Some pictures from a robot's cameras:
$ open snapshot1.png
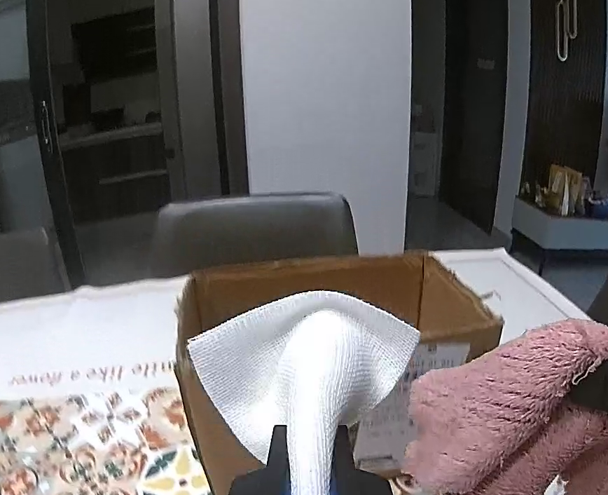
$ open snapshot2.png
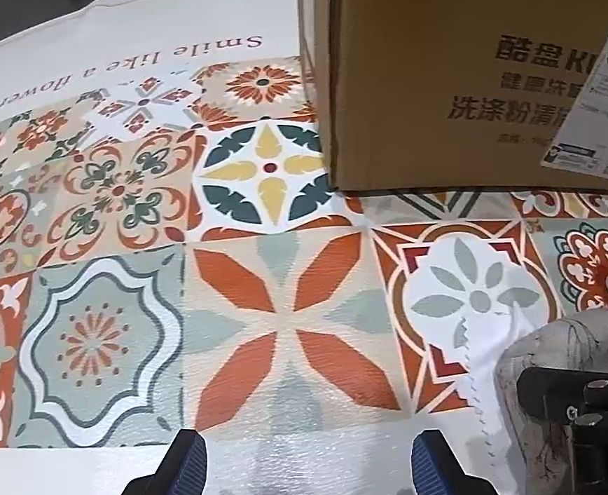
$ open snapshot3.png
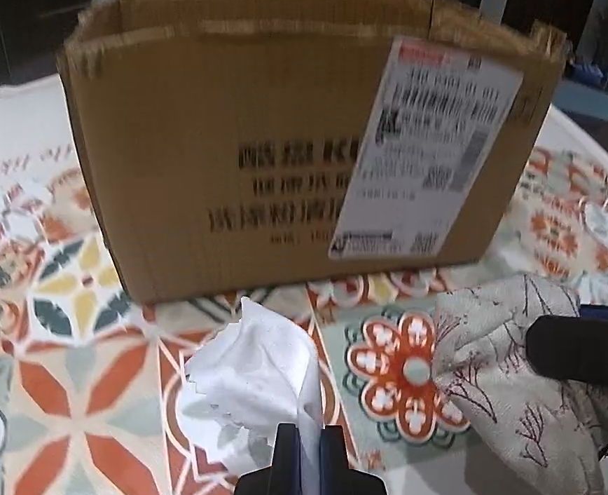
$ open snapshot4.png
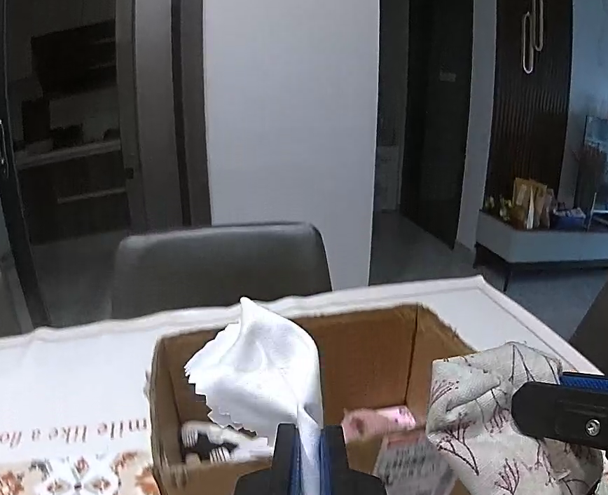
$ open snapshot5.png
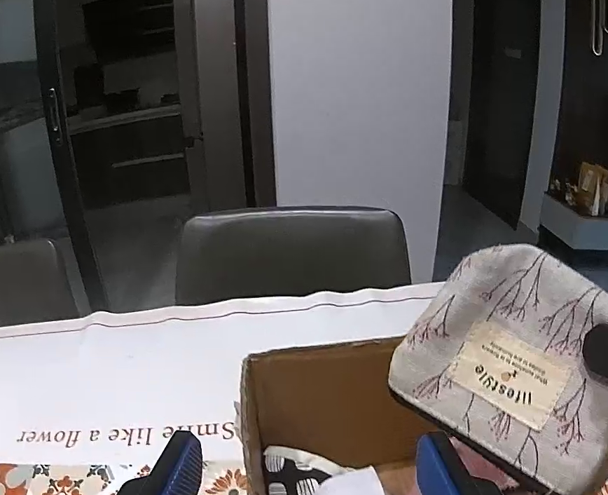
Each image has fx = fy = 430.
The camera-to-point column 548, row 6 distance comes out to 80.2 inches.
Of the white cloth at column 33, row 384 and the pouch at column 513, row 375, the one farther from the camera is the white cloth.
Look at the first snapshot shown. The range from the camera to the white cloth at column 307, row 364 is 4.4 inches.
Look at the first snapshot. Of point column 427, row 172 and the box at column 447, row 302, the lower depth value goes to the box at column 447, row 302.
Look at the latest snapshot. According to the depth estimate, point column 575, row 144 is 87.6 inches from the camera.
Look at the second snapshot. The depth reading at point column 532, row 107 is 7.1 inches.
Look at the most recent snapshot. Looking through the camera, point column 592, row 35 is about 73.4 inches away.
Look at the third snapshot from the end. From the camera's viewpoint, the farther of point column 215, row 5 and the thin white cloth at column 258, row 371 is point column 215, row 5.
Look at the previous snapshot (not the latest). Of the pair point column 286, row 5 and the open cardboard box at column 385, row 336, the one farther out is point column 286, row 5.
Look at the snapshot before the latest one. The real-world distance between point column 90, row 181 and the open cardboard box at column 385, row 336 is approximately 127.4 inches.
